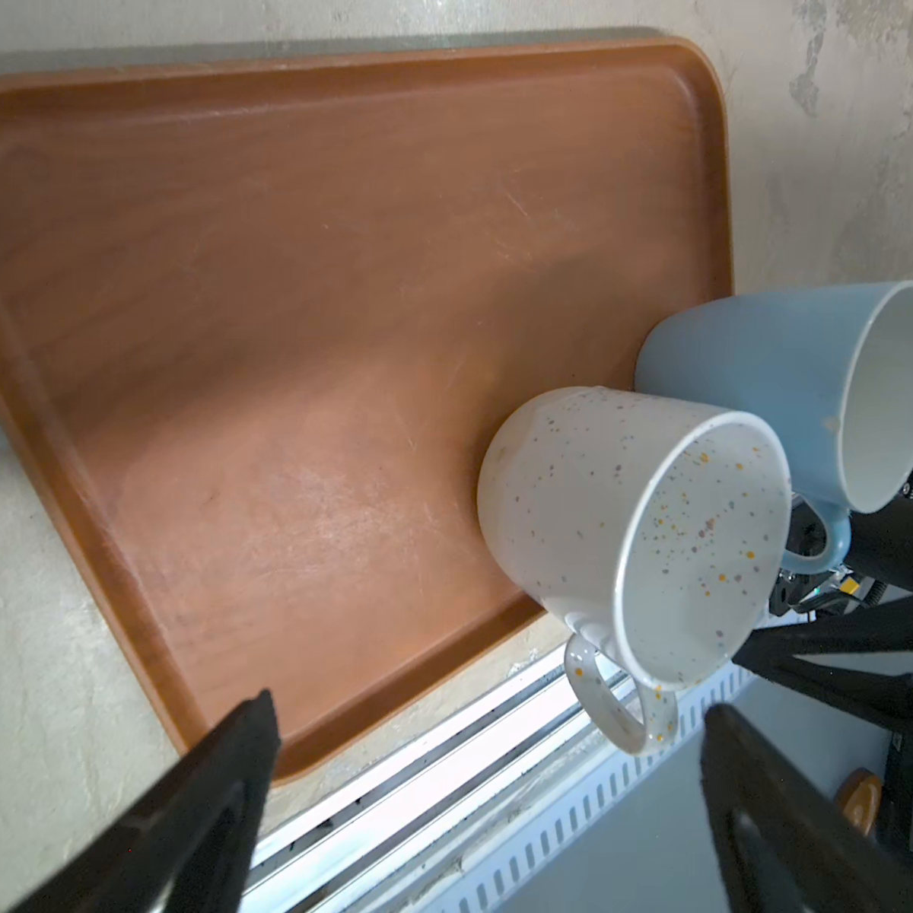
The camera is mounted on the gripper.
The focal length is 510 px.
To point right at the tray at (259,316), I need to shift 73 mm left and 46 mm up.
Measured at the fingertips, my distance to the speckled mug at (575,490) is 87 mm.
The axial distance from the jaws to the tray at (259,316) is 110 mm.
